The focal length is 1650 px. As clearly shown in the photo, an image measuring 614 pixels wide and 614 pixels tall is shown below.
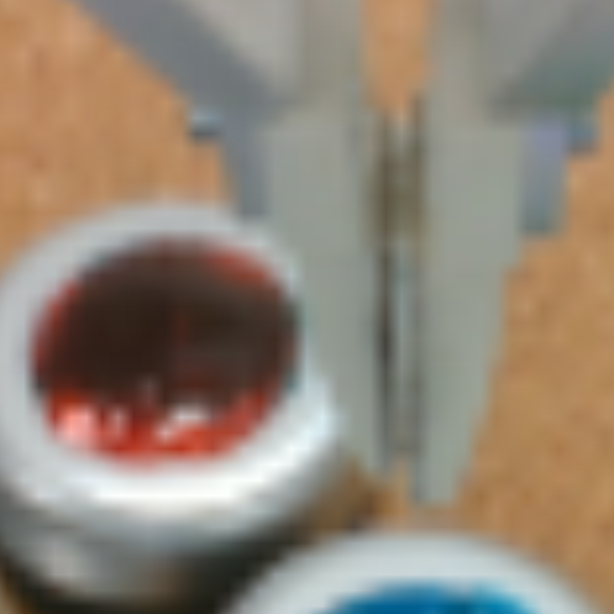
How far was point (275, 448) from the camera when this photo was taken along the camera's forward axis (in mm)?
252

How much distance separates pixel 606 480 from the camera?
0.964ft

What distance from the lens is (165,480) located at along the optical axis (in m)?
0.248

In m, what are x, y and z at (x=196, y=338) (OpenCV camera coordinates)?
(-0.017, 0.005, 0.260)

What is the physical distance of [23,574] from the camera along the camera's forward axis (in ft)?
0.889

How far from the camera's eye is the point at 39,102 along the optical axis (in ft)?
1.160

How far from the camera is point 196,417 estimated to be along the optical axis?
25.2 cm

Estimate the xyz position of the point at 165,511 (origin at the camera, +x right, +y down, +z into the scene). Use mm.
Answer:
(-21, 31, 247)

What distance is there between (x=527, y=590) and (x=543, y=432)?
0.227 feet

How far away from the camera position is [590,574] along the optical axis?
28.2 centimetres

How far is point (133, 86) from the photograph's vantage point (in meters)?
0.356

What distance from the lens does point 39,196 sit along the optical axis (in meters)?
0.337

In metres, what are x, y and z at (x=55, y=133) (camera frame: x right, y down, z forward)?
(-0.051, -0.035, 0.348)
